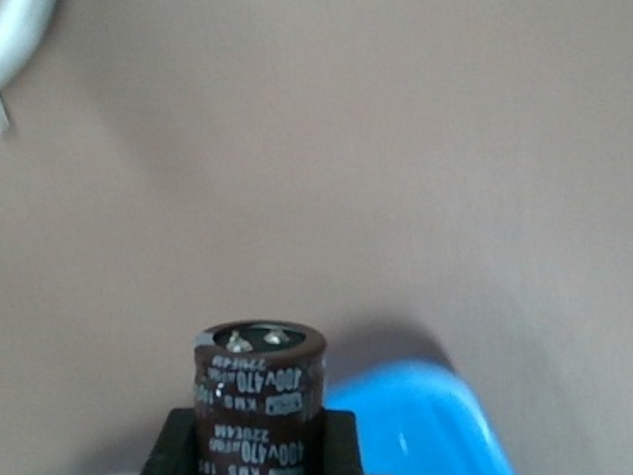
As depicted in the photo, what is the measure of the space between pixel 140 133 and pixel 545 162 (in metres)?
0.195

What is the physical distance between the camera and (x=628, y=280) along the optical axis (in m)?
0.333

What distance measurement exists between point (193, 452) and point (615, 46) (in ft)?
0.858

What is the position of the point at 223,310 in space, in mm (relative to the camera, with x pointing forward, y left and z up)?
(340, 48, -37)

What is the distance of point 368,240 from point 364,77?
0.079 m

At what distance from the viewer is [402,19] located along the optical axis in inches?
11.78

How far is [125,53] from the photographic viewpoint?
304 millimetres

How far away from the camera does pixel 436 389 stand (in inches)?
12.48

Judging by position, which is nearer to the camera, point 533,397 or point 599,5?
point 599,5

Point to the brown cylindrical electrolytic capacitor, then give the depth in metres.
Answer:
(257, 443), 0.135 metres

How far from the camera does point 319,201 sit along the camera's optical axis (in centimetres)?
32.4

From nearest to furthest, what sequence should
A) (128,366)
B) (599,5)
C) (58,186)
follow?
1. (599,5)
2. (58,186)
3. (128,366)

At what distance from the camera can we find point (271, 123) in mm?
313

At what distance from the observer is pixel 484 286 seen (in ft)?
1.099

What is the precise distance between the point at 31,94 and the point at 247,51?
0.106 metres

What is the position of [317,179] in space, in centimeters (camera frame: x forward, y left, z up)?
(32.1, 0.0, 2.8)

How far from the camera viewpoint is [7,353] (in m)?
0.348

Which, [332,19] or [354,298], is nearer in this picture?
[332,19]
